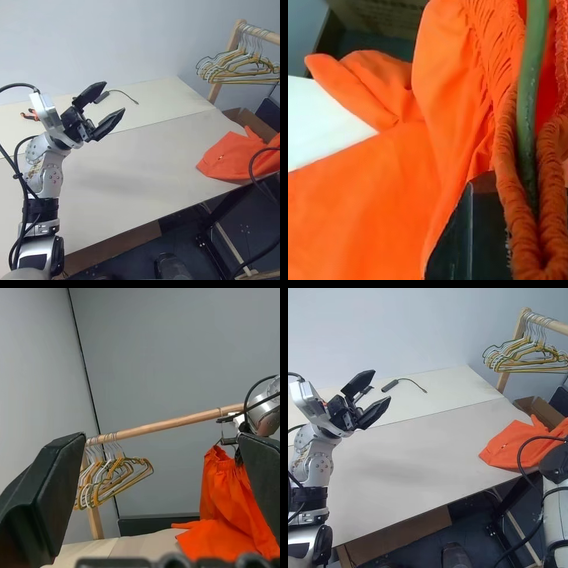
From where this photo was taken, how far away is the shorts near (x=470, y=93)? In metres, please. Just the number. 0.15
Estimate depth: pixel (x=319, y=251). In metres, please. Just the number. 0.30
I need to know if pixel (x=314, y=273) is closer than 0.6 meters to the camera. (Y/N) Y
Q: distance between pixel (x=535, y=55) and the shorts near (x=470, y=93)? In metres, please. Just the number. 0.07
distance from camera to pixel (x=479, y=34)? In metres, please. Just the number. 0.14
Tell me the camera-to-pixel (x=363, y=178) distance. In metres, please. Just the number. 0.31
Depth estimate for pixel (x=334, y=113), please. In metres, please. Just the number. 0.36
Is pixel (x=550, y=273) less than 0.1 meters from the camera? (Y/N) Y
